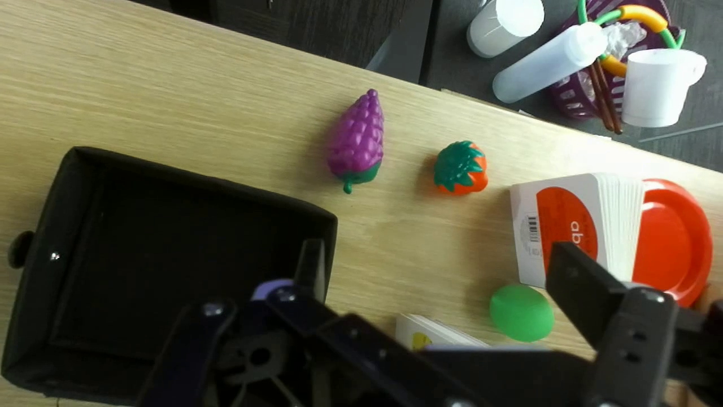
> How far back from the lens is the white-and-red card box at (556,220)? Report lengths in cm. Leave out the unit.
33
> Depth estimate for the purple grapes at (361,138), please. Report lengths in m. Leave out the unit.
0.31
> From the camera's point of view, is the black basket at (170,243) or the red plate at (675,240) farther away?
red plate
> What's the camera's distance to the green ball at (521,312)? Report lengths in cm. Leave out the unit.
35
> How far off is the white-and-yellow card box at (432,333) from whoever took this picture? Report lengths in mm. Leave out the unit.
293
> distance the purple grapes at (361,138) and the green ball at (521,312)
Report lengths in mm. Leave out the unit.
198
